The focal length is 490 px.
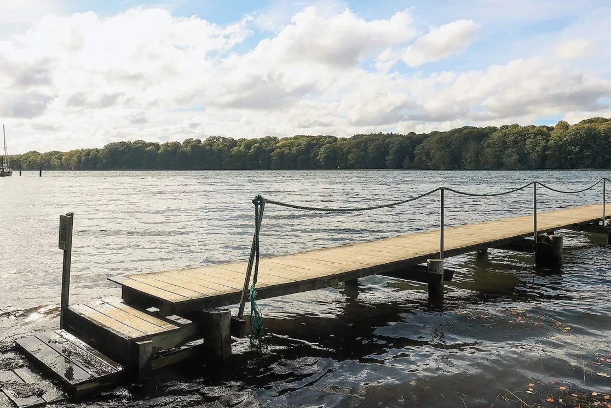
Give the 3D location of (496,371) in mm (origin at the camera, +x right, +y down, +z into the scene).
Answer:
(2527, 2212, 6434)

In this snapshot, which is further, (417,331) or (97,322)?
(417,331)

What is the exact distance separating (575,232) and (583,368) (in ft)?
54.0

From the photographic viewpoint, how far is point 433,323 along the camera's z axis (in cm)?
879

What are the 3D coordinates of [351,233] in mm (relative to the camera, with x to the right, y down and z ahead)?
(1922, 1244, 20593)

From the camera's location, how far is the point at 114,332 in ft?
20.2

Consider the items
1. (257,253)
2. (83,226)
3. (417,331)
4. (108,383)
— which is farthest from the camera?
(83,226)

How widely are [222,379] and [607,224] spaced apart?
15.5 meters

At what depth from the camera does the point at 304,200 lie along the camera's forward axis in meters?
42.0

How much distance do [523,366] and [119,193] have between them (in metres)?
58.6

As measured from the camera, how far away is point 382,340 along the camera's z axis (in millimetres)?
7918

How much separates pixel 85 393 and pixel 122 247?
12950 millimetres

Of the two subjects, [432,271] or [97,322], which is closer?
[97,322]

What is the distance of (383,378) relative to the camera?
20.7ft

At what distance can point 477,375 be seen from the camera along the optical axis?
6319mm

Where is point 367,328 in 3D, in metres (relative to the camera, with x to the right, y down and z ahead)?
(1.08, 2.17, 8.57)

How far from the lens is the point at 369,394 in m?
5.81

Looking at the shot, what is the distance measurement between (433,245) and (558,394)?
6024mm

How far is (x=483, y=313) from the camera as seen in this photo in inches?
367

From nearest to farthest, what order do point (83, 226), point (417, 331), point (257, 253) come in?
1. point (257, 253)
2. point (417, 331)
3. point (83, 226)

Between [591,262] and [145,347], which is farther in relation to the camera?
[591,262]

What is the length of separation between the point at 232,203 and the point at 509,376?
35122 millimetres

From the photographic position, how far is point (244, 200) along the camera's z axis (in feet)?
143
